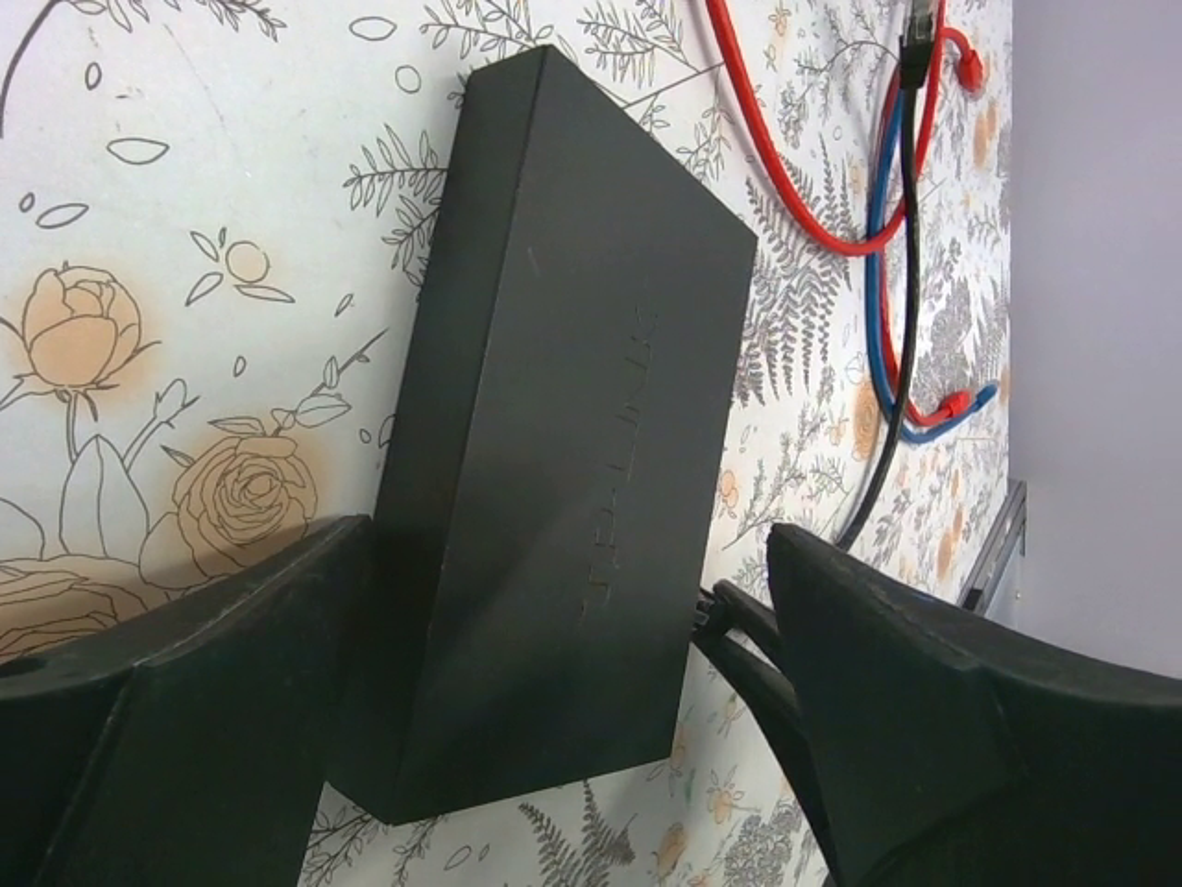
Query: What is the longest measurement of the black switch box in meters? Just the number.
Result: 0.16
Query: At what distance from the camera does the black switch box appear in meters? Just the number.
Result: 0.16
